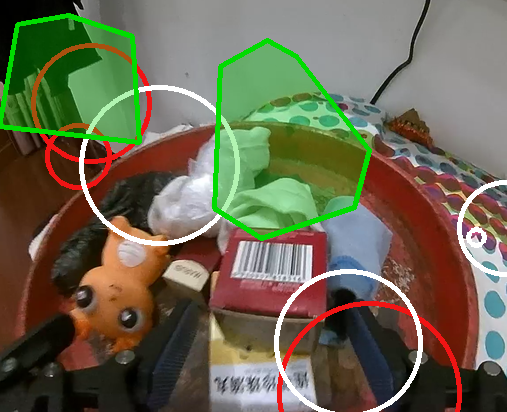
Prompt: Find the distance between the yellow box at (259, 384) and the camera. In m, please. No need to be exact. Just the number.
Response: 0.11

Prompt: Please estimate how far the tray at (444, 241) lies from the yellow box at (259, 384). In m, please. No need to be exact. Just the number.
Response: 0.16

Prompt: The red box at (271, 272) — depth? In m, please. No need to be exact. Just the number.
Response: 0.10

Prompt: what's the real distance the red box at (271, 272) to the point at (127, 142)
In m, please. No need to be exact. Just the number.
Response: 1.20

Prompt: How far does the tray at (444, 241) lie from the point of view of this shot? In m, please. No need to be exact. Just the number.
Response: 0.16

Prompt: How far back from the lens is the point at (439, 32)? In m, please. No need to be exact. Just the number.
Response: 0.23

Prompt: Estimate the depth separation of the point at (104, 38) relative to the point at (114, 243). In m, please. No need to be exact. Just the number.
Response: 0.59

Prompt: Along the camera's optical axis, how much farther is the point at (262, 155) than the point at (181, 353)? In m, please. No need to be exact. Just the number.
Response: 0.16

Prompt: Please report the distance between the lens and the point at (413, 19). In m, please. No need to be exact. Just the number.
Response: 0.24

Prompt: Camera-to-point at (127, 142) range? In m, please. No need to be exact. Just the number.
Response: 1.11

